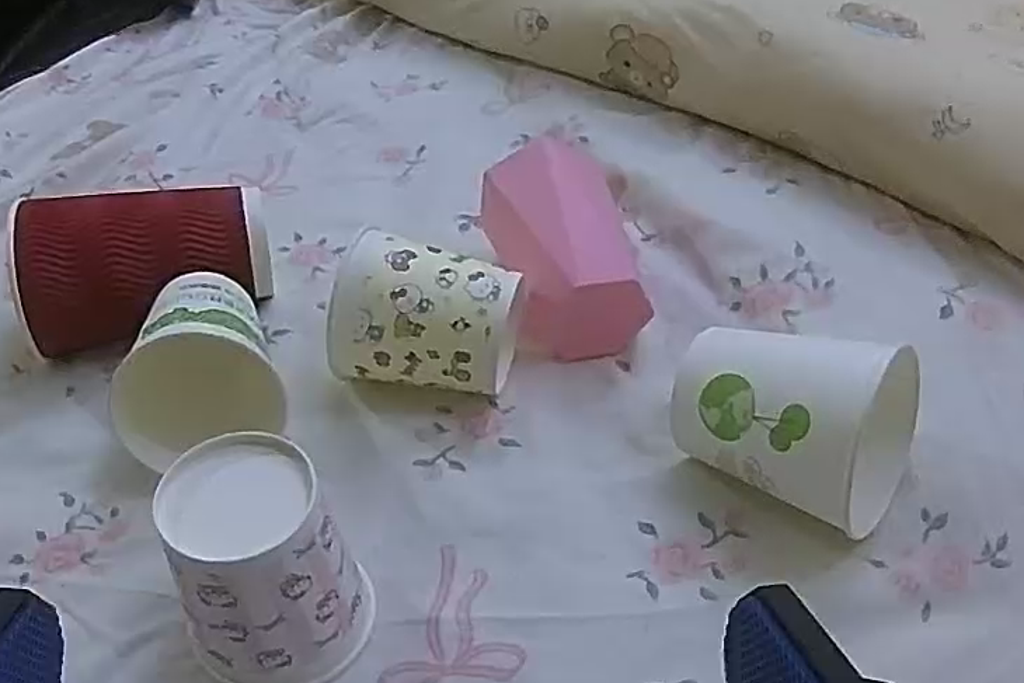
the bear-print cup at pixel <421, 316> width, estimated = 7.6 cm
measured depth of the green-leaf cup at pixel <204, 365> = 33.6 cm
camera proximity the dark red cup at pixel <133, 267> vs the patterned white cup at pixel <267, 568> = the patterned white cup
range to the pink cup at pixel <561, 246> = 36.9 cm
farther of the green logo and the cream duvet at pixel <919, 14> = the cream duvet
